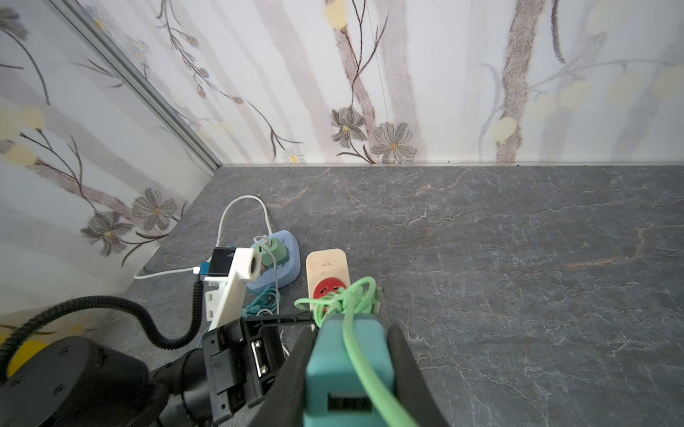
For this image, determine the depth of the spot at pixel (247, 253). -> 26 centimeters
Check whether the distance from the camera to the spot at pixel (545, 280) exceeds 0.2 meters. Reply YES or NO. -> YES
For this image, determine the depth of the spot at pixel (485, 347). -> 30 centimeters
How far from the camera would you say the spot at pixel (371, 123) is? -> 50 centimeters
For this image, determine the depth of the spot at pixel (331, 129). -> 55 centimeters
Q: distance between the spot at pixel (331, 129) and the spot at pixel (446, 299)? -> 40 centimeters
